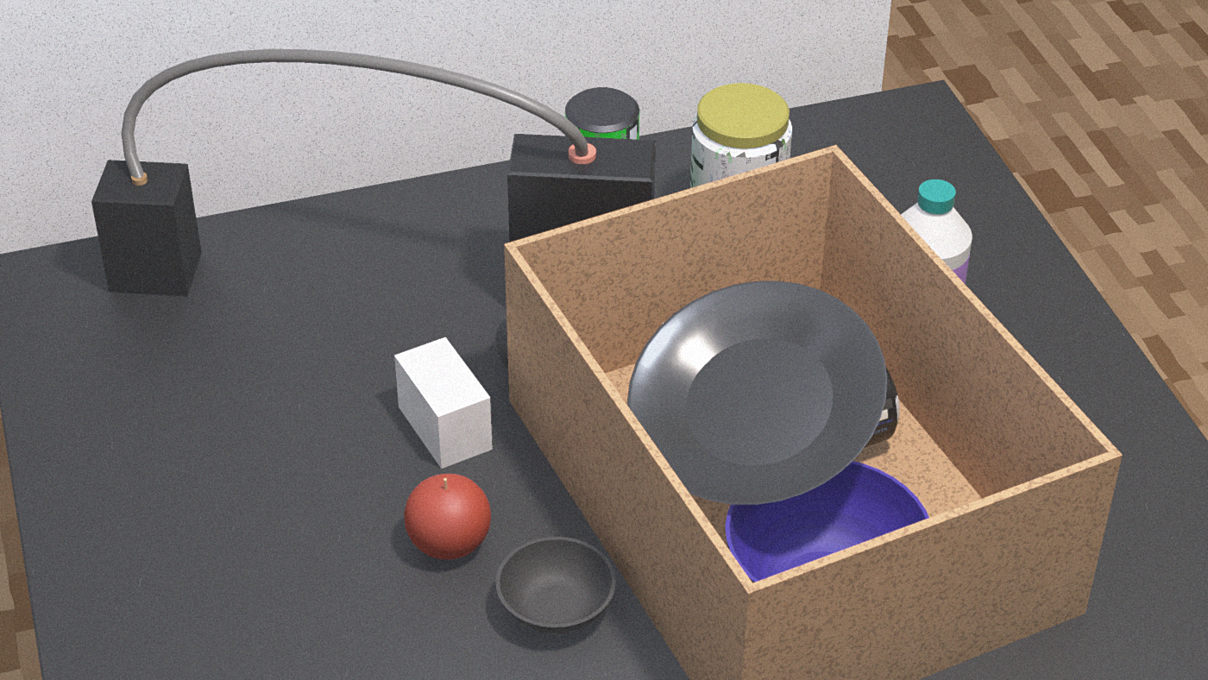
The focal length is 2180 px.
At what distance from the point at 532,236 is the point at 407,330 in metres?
0.219

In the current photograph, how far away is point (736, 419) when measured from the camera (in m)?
1.691

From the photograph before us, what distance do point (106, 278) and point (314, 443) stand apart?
27.3 centimetres

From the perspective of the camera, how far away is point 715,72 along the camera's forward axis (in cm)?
228.1

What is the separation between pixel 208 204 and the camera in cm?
219.4

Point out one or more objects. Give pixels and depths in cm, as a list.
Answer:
- bowl (556, 584): 166.8 cm

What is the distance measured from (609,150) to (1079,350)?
43.9cm

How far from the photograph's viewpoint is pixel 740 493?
5.377 feet

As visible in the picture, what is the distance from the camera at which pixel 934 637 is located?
5.183 ft

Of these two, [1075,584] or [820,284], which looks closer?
[1075,584]

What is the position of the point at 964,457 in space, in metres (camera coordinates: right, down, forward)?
(0.288, 0.094, 1.747)

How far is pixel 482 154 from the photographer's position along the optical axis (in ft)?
7.408

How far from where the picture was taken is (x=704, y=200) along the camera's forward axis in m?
1.769

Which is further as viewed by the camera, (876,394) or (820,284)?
(820,284)

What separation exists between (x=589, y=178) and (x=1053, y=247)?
0.457 meters

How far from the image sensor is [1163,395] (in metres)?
1.833

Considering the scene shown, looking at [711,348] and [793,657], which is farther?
[711,348]

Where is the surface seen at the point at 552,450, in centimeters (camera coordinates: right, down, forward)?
(-4.1, 8.8, 175.2)
